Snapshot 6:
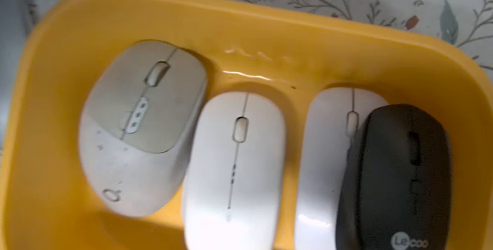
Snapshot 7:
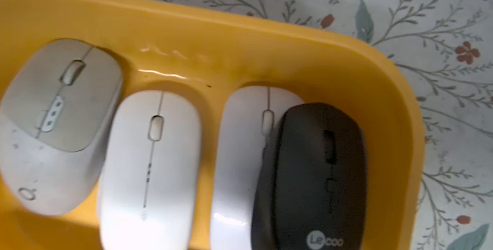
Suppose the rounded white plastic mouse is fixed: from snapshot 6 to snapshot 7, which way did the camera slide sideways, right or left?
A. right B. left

A.

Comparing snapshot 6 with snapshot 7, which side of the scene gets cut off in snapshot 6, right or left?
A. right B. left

A.

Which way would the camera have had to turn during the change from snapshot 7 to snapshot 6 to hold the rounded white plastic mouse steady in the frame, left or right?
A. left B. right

B.

